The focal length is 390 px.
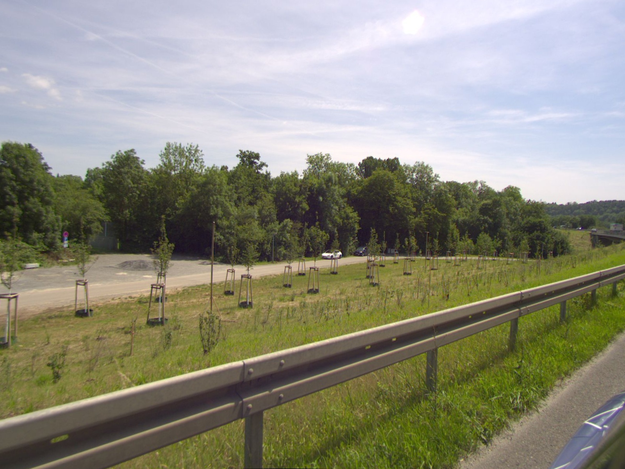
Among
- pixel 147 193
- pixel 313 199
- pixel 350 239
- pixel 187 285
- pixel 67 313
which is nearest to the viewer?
pixel 67 313

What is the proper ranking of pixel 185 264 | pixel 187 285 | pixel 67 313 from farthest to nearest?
pixel 185 264
pixel 187 285
pixel 67 313

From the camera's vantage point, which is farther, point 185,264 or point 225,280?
point 185,264

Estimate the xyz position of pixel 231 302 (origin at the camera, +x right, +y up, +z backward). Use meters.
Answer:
(-4.89, -3.92, -23.07)

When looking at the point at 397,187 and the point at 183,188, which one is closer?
the point at 183,188

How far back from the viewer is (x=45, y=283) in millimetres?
28940

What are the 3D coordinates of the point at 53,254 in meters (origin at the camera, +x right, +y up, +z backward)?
(-29.44, -2.18, -42.19)

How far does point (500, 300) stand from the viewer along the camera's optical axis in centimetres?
873

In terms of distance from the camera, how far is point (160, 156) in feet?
205

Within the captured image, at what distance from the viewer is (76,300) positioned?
23474 mm

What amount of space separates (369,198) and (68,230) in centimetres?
5328

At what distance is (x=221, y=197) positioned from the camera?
55736 mm

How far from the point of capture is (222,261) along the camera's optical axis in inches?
2003

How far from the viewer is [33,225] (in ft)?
137

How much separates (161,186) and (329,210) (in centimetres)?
2710

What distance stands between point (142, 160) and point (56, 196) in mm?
16015

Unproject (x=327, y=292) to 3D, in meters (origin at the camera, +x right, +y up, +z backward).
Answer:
(0.96, -3.78, -26.33)

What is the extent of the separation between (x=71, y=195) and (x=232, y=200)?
75.4ft

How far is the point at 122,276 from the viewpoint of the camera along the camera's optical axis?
3436cm

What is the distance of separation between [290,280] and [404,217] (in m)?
47.6

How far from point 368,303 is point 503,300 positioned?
12542 millimetres

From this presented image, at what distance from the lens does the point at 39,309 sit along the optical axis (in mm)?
21155
